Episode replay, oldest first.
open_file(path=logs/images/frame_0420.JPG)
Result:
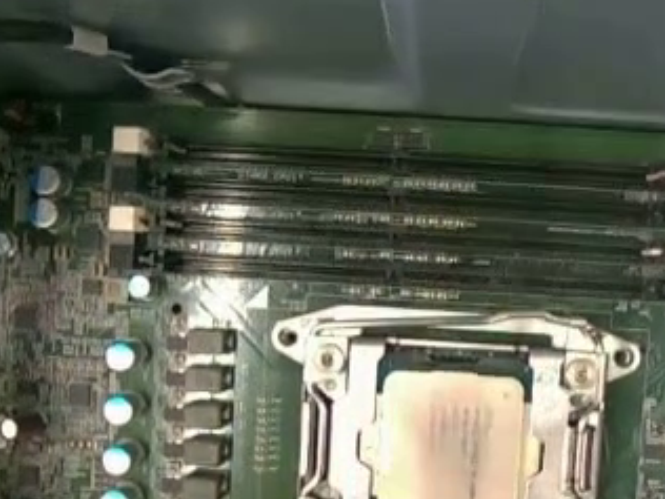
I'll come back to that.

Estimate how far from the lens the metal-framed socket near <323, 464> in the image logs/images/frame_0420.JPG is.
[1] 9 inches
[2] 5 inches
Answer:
1
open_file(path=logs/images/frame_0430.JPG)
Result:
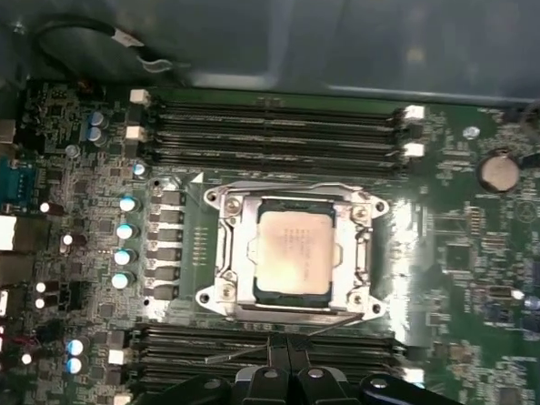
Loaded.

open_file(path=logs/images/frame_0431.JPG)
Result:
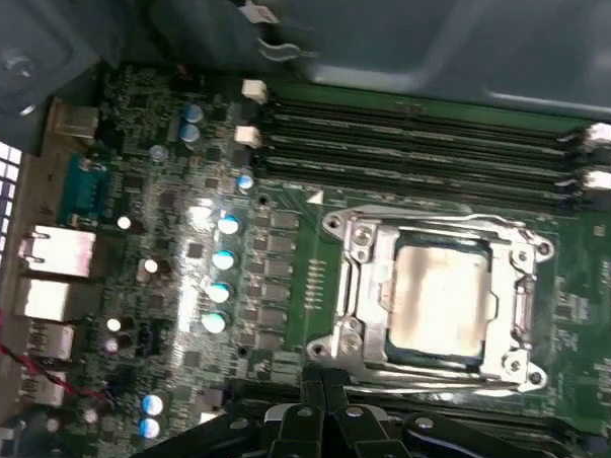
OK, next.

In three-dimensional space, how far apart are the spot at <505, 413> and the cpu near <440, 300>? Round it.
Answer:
2 inches
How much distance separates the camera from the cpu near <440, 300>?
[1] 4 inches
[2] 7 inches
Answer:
2
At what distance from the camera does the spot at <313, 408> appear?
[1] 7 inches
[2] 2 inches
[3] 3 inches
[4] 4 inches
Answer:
4
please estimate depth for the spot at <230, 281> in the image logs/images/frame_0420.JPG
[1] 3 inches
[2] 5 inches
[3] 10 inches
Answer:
3
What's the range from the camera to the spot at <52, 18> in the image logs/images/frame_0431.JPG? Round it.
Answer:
4 inches
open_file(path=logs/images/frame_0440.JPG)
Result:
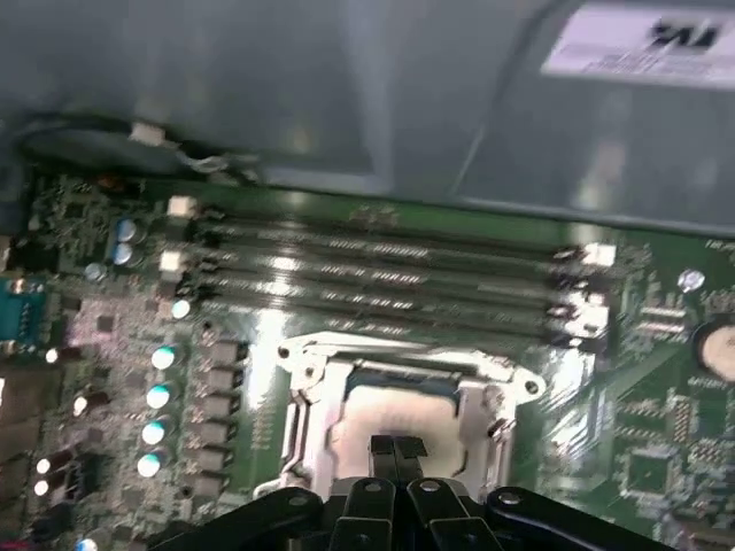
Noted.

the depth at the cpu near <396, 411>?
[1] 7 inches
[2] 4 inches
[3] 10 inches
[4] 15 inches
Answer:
1
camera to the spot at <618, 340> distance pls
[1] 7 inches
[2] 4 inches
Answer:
1
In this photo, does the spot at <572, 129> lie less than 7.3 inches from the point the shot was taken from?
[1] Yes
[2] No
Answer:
1
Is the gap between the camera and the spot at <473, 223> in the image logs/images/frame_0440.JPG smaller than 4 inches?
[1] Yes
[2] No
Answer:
2
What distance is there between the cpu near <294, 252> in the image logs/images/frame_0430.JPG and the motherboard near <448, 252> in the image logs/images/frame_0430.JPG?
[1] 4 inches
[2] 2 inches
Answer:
1
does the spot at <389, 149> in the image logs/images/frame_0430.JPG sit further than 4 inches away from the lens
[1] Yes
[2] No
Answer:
1
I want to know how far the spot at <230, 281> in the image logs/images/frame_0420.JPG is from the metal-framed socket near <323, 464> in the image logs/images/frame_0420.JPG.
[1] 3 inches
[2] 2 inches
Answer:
2
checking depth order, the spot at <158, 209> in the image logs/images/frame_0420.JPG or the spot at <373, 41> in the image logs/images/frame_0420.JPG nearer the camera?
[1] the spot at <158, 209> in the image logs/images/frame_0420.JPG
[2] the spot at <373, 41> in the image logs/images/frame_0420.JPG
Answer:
2
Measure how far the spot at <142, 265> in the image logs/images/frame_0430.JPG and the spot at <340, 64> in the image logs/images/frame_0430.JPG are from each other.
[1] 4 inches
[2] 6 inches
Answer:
2
